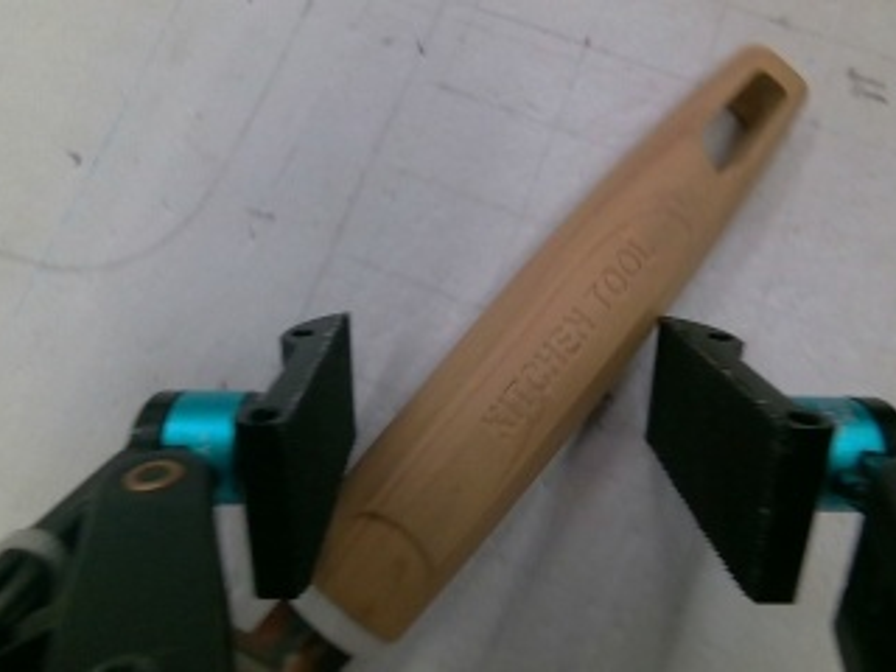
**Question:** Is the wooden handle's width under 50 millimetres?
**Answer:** Yes

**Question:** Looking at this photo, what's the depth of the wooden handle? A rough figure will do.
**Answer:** Approx. 84 millimetres

